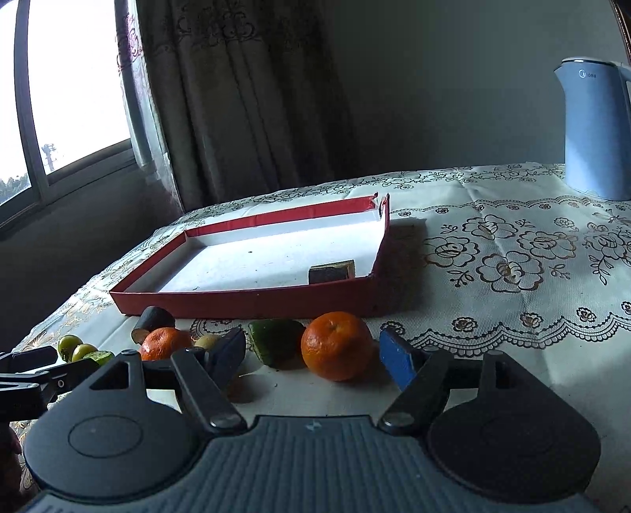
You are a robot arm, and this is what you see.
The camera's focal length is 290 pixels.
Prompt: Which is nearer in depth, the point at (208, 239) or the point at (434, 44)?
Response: the point at (208, 239)

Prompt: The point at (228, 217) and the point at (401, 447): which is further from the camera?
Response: the point at (228, 217)

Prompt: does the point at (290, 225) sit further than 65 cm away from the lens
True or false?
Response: false

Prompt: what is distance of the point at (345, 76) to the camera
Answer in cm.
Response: approximately 114 cm

